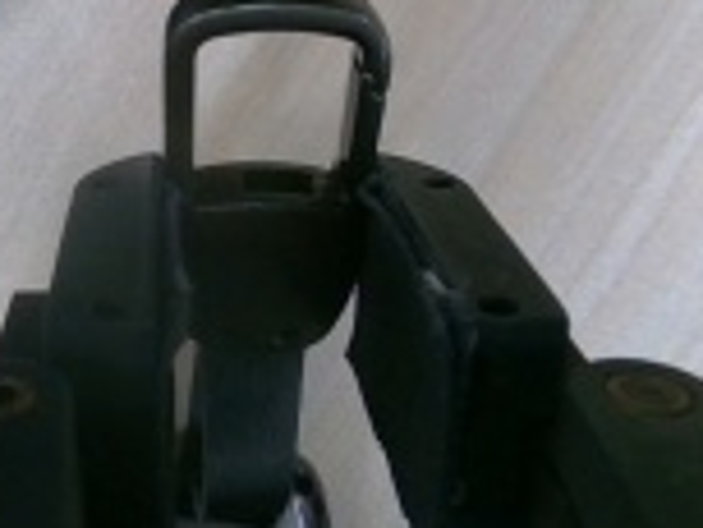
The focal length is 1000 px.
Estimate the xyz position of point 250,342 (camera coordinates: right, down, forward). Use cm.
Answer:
(-1.0, 0.7, 9.4)

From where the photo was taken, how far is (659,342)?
0.170m

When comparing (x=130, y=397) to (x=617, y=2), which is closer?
(x=130, y=397)

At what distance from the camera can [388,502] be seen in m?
0.168

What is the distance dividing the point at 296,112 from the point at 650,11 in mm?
55

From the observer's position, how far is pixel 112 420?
0.233 ft

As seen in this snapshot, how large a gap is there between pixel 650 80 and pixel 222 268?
0.092m

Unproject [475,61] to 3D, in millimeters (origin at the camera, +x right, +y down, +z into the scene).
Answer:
(18, -30, 152)

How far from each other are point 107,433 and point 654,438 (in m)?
0.037

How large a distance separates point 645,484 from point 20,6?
0.349 ft

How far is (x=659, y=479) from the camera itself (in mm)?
67

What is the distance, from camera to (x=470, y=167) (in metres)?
0.156

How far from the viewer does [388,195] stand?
0.092 metres

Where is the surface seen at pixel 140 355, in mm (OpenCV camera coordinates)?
(-15, 7, 71)

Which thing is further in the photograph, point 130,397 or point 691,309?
point 691,309

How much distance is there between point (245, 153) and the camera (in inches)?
5.74

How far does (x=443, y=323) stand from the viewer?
0.078m

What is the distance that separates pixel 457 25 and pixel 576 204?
34mm

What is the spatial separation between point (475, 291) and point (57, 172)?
0.084 m

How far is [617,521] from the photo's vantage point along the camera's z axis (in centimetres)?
6.6
